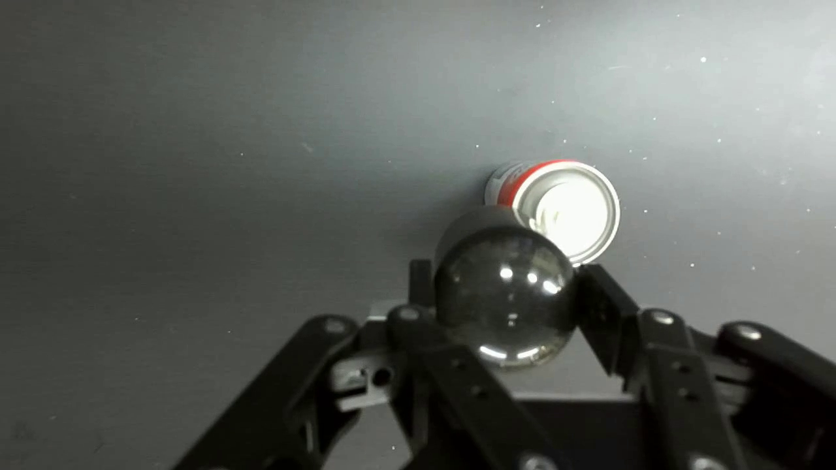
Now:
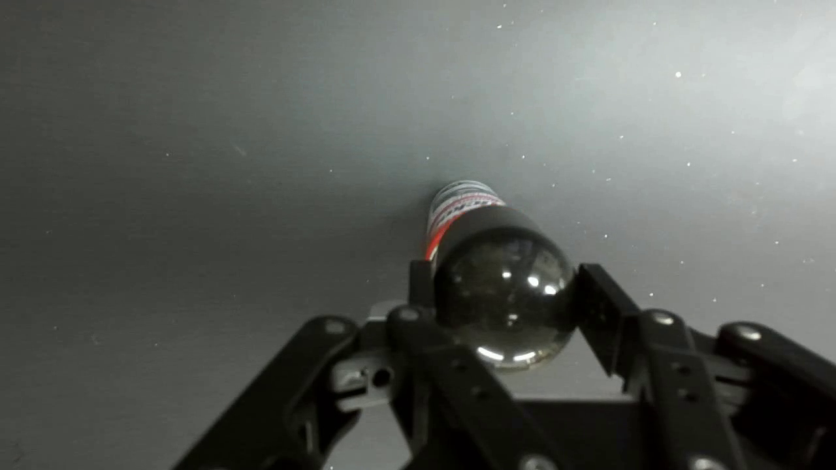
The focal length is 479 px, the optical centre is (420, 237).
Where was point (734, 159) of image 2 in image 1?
[761, 134]
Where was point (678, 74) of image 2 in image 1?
[703, 59]
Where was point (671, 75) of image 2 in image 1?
[696, 60]
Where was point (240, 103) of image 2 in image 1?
[308, 105]
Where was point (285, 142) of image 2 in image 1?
[348, 138]
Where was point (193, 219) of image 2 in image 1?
[265, 212]
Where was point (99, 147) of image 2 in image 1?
[183, 150]
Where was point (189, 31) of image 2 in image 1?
[263, 44]
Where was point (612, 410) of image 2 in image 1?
on the gripper
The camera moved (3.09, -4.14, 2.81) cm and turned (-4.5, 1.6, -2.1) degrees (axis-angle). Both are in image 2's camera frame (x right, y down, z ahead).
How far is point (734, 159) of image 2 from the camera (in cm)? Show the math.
In image 1: (761, 134)
Lens distortion: small
With the camera's turn undone = (761, 134) rotated by (4.5, -1.6, 2.1) degrees = (752, 109)
Disparity in y = 109 - 159 = -50 px
Pixels from centre = 109 - 237 = -128 px
Depth = (focal length * move down - pixels from centre * move ahead) / disparity = (479 * (-4.14) - (-128) * 2.81) / (-50) = (-1983.06 - (-359.68)) / (-50) = -1623.38 / (-50) = 32.5 cm
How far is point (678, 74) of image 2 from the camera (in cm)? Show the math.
In image 1: (703, 59)
Lens distortion: small
With the camera's turn undone = (703, 59) rotated by (4.5, -1.6, 2.1) degrees = (701, 29)
Disparity in y = 29 - 74 = -45 px
Pixels from centre = 29 - 237 = -208 px
Depth = (focal length * move down - pixels from centre * move ahead) / disparity = (479 * (-4.14) - (-208) * 2.81) / (-45) = (-1983.06 - (-584.48)) / (-45) = -1398.58 / (-45) = 31.1 cm
